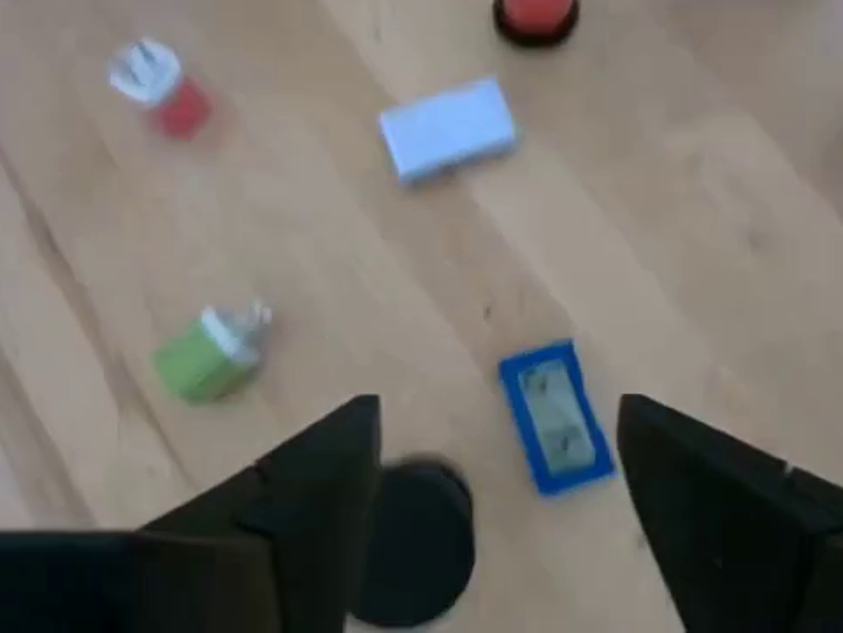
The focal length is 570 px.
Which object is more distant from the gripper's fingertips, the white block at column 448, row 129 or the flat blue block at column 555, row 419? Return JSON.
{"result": "white block"}
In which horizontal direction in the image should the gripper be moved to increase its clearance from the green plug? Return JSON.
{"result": "right"}
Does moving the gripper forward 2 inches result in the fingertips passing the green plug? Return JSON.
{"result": false}
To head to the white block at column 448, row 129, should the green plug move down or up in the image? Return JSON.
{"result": "up"}
